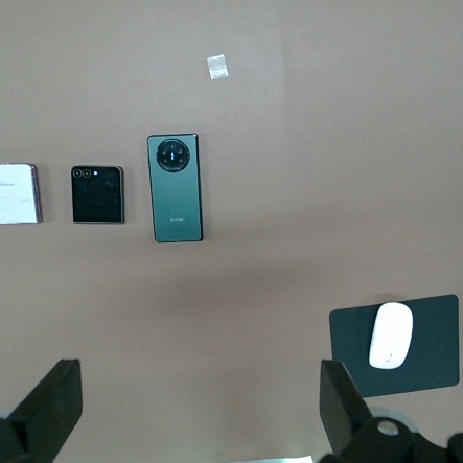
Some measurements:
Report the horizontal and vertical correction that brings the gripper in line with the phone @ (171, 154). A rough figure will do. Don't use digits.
Left sixty-eight millimetres / up one hundred fourteen millimetres

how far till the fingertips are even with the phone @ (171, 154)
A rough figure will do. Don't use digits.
Four hundred twenty-two millimetres

